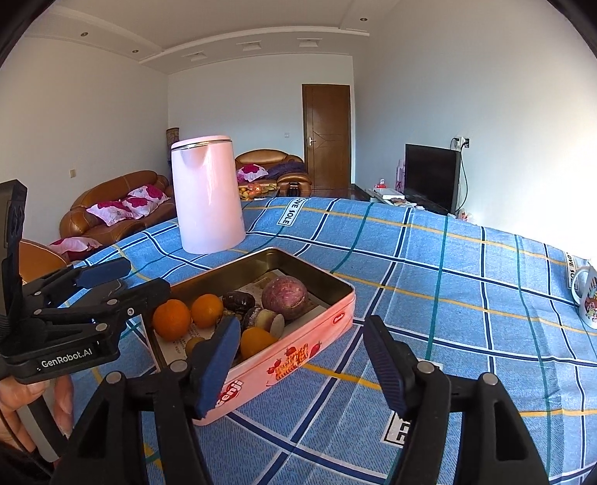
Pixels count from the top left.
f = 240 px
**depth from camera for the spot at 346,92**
I'd say 372.9 cm.

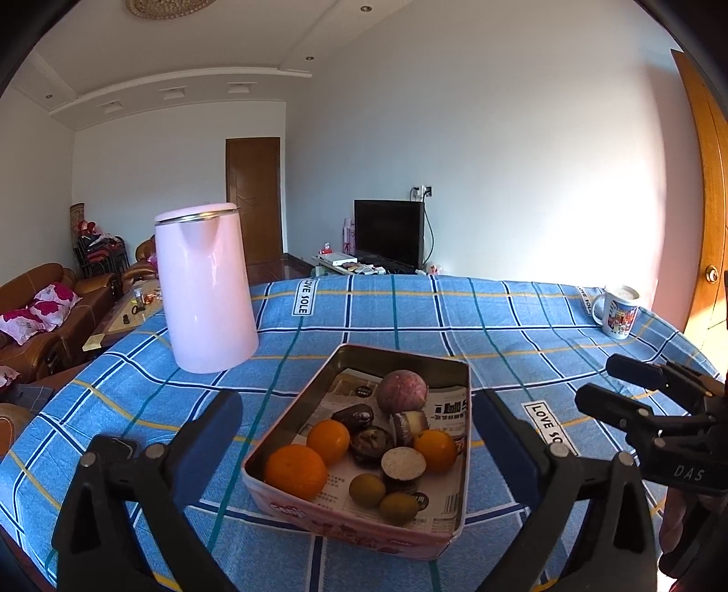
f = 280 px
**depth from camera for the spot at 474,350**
I'd say 38.4 cm.

